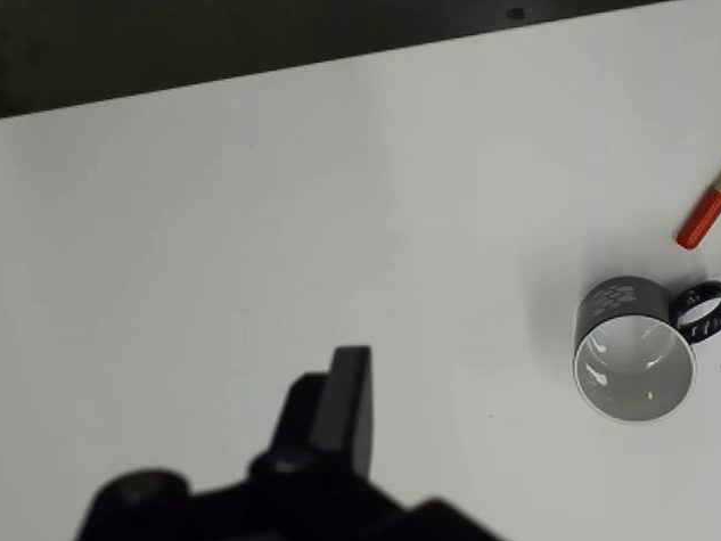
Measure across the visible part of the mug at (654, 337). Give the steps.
True size ≈ 10.9 cm
Edges: (650, 420), (657, 284)
Size in pixels = sqrt((657 - 650)^2 + (420 - 284)^2) = 136 px
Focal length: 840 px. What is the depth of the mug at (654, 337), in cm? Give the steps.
Distance from the camera = focal length * true size / size in pixels = 840 * 10.9 / 136 = 67.3 cm
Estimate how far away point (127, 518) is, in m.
0.10
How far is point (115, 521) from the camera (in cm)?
10.2
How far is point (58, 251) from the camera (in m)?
0.78
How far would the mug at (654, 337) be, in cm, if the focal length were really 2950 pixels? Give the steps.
Distance from the camera = focal length * true size / size in pixels = 2950 * 10.9 / 136 = 236.4 cm
